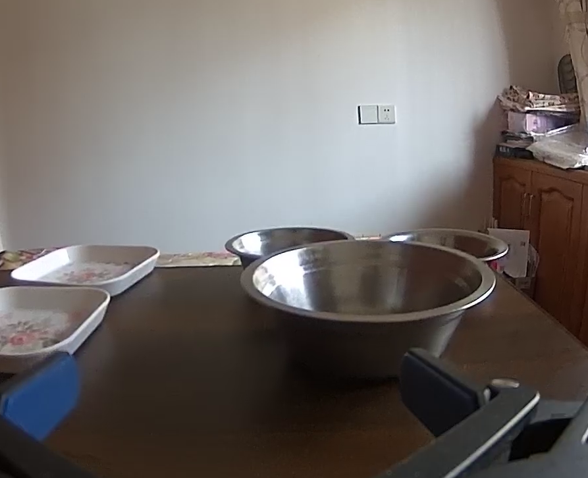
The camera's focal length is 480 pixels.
| depth gap the surface at column 97, row 232 vs the surface at column 318, row 423 | 1.98 meters |
| true distance the surface at column 218, row 116 to the surface at column 466, row 331 | 1.94 meters |
| the surface at column 466, row 331 depth value | 0.36 meters |
| the surface at column 218, row 116 depth estimate | 2.14 meters |
| depth reading for the surface at column 167, row 21 | 2.03 meters |
